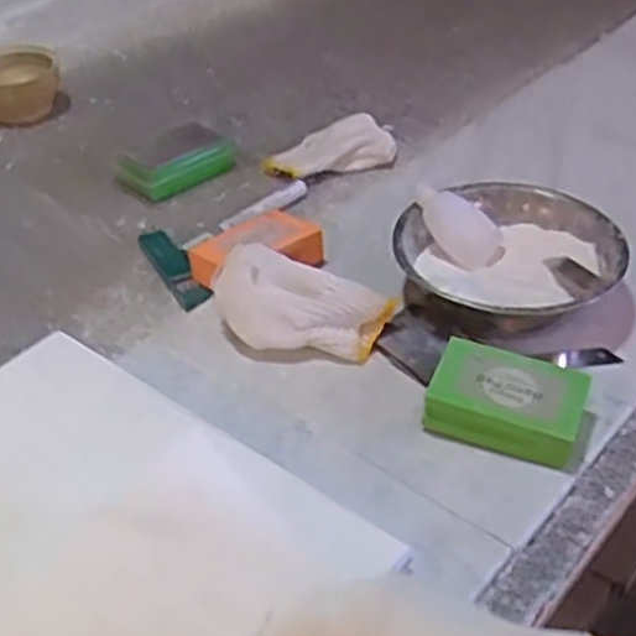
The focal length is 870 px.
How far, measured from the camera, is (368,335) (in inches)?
24.33

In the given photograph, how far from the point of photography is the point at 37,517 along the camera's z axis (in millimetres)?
469

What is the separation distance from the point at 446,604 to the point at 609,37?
855mm

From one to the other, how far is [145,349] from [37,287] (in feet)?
0.462

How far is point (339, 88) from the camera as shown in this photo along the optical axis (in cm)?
97.1

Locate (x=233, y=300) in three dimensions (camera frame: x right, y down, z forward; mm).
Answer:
(-60, -13, 616)

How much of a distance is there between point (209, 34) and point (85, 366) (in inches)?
26.59

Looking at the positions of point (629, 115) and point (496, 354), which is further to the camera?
point (629, 115)

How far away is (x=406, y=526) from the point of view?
0.507m

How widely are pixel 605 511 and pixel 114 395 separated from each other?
31.0cm

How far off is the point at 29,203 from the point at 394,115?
14.82 inches

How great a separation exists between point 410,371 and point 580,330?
0.427 ft

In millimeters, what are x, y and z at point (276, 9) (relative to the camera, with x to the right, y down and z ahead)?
(-56, -412, 1177)

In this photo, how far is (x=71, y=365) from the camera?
0.578 m

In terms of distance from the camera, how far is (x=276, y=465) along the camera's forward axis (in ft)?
1.696

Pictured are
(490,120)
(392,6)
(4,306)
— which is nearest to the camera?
(4,306)

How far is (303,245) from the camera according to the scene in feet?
2.264

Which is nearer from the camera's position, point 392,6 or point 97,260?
point 97,260

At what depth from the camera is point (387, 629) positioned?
354 millimetres

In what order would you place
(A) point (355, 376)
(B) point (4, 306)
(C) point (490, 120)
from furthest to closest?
1. (C) point (490, 120)
2. (B) point (4, 306)
3. (A) point (355, 376)

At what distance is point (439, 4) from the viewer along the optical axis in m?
1.146

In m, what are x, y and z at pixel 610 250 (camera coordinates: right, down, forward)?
(0.210, -0.048, 0.640)
